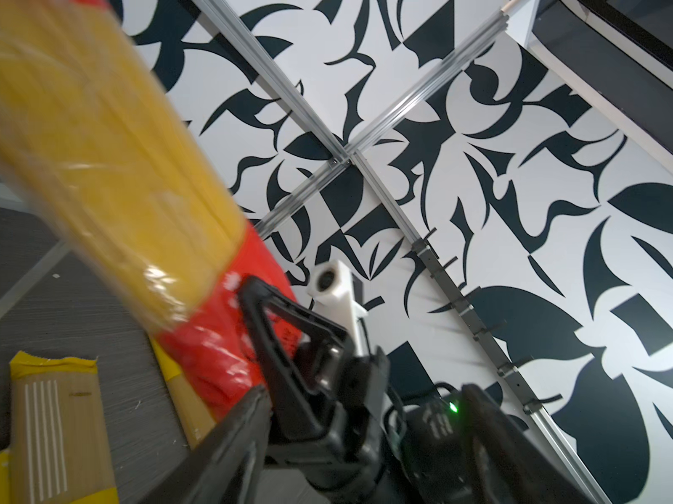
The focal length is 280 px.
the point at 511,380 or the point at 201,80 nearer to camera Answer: the point at 201,80
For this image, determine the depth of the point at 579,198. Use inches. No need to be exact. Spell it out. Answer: twenty-two inches
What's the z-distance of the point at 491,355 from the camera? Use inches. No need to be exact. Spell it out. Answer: twenty-three inches
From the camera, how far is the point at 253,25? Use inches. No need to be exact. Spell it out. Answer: eighteen inches
